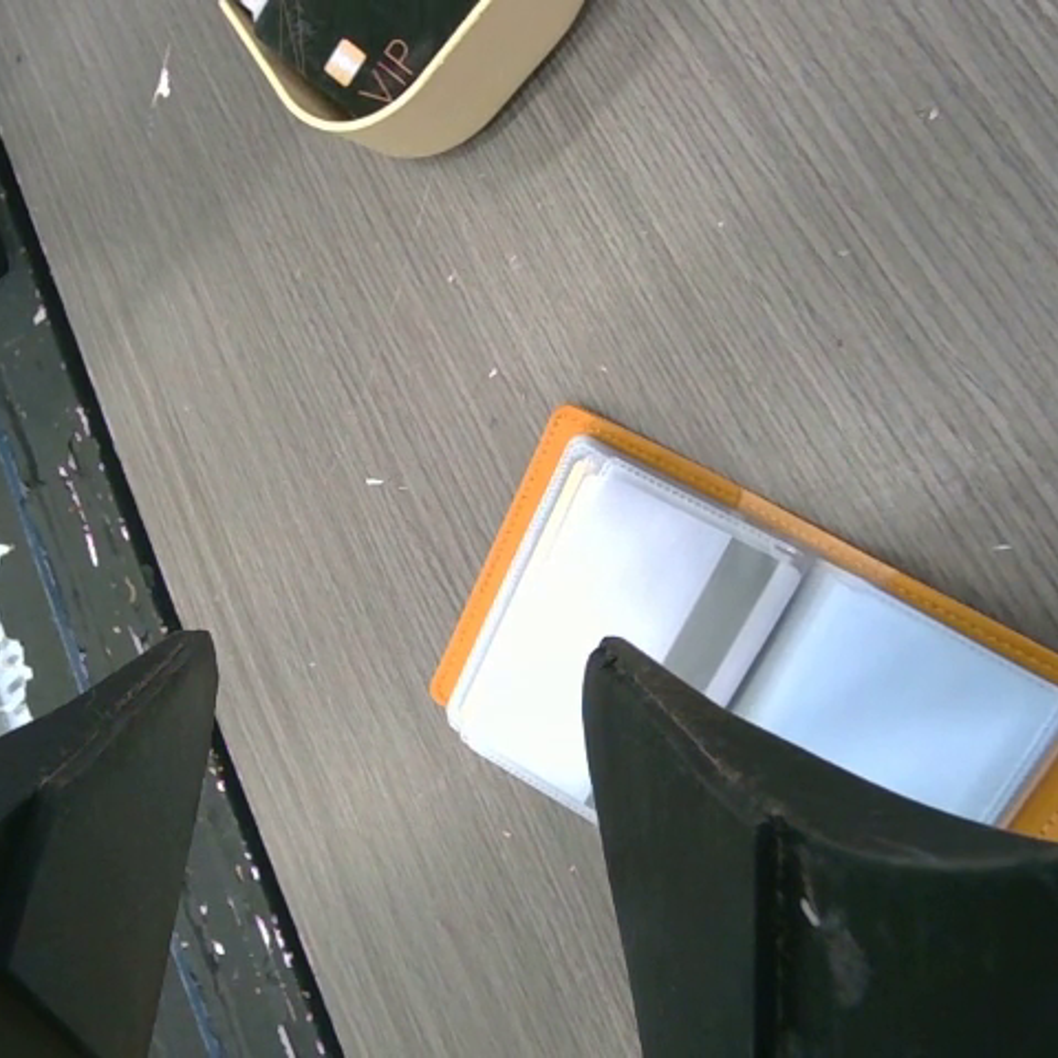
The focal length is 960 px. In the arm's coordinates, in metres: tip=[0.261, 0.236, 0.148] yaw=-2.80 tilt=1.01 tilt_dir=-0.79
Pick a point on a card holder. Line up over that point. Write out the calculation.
Card holder: at (646, 556)
Going straight down, the gripper lands at: (655, 608)
Gap right in the picture ≈ -0.003 m
Gap up in the picture ≈ 0.014 m
Picture right, in the arm's axes = (cos(yaw), sin(yaw)) = (cos(-2.80), sin(-2.80)) = (-0.942, -0.335)
Picture up, in the arm's axes = (-sin(yaw), cos(yaw)) = (0.335, -0.942)
Move = gap right × picture right + gap up × picture up = -0.003 × (-0.942, -0.335) + 0.014 × (0.335, -0.942) = (0.008, -0.012) m
New position = tip + move = (0.261, 0.236) + (0.008, -0.012) = (0.269, 0.224) m
Distance to move = √(0.008² + (-0.012)²) = 0.014 m
Lined up already (within 0.02 m)? 0.014 < 0.02, so yes
